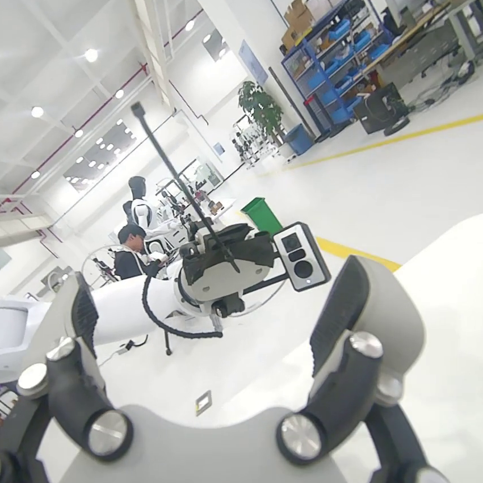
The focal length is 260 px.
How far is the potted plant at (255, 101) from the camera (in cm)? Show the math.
Actual size: about 114.5 cm
Opposite edges: (241, 86), (282, 131)
Size in the image = sqrt((282 - 241)^2 + (131 - 86)^2) = 61 px
Distance from the camera = focal length * actual size / size in the image = 260 * 114.5 / 61 = 488.0 cm
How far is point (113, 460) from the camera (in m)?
0.05
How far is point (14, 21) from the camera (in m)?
3.34
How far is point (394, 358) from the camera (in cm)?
7.2
